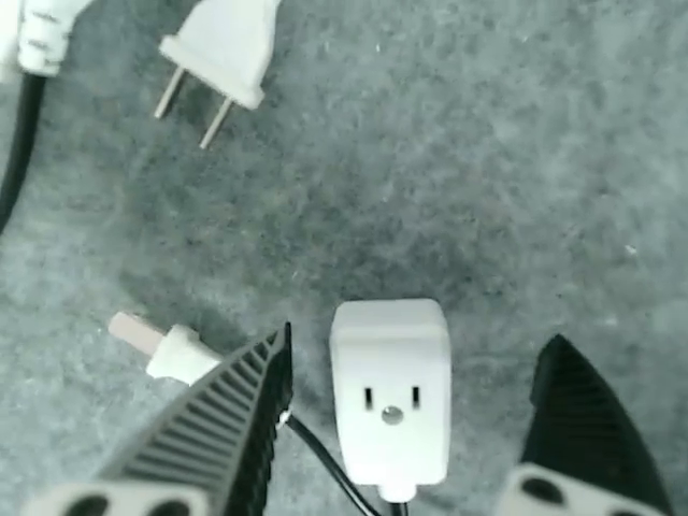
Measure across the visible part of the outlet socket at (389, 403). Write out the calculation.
True size ≈ 2.8 cm
Edges: (334, 405), (450, 402)
Size in pixels = √((450 - 334)² + (405 - 402)²) = 116 px
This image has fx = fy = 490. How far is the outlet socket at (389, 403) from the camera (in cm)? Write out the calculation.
Depth = focal length · true size / size in pixels = 490 · 2.8 / 116 = 11.8 cm
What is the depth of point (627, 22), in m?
0.105
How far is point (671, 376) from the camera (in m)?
0.130
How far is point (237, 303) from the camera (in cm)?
13.6
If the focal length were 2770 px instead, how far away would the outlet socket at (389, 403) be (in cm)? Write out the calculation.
Depth = focal length · true size / size in pixels = 2770 · 2.8 / 116 = 66.9 cm
